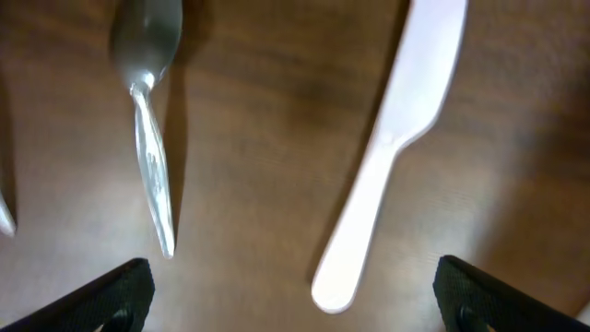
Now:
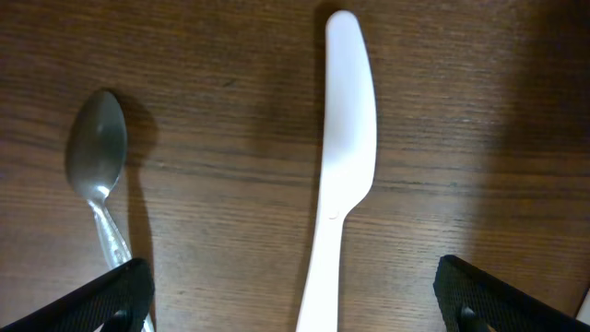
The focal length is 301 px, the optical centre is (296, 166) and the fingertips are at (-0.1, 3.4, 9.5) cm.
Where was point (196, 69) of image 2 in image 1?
out of view
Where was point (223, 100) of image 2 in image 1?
out of view
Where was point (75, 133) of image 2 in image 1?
[121, 9]
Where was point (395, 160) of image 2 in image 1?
[466, 95]
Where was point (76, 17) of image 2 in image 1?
out of view
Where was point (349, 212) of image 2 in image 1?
[403, 146]
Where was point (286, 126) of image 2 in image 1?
[358, 36]
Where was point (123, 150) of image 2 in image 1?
[175, 40]
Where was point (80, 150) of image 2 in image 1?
[126, 30]
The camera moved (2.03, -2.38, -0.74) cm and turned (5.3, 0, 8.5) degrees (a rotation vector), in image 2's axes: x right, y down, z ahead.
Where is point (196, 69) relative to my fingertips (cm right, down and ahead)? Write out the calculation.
Match in image 1: out of view, so can't triangulate
Estimated depth ≈ 11.8 cm
Right of the camera = (x − centre x) × depth / focal length = (196 − 296) × 11.8 / 301 = -3.9 cm
Down from the camera = (y − centre y) × depth / focal length = (69 − 166) × 11.8 / 301 = -3.8 cm
Offset = (right, down, depth) − fingertips = (-3.9, -3.8, 11.8) − (-0.1, 3.4, 9.5) = (-3.8, -7.2, 2.3) cm
Would closing now pinch that exact spot? no
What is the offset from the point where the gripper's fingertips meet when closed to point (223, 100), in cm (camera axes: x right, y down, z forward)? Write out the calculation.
Match in image 1: out of view, so can't triangulate
Estimated depth ≈ 12.2 cm
Right of the camera = (x − centre x) × depth / focal length = (223 − 296) × 12.2 / 301 = -3.0 cm
Down from the camera = (y − centre y) × depth / focal length = (100 − 166) × 12.2 / 301 = -2.7 cm
Offset = (right, down, depth) − fingertips = (-3.0, -2.7, 12.2) − (-0.1, 3.4, 9.5) = (-2.9, -6.1, 2.7) cm
Would closing now pinch that exact spot? no
